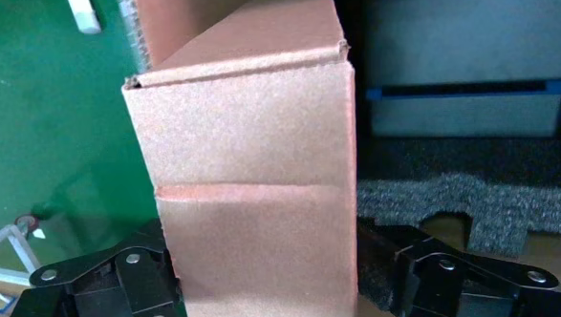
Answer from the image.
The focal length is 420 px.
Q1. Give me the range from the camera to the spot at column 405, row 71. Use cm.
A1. 36.9

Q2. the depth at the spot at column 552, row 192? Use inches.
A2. 12.0

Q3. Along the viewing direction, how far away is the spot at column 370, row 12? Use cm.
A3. 35.5

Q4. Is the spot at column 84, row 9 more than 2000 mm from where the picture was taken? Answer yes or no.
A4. no

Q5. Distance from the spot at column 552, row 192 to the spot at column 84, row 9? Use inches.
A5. 38.0

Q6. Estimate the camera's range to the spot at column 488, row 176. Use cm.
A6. 32.6

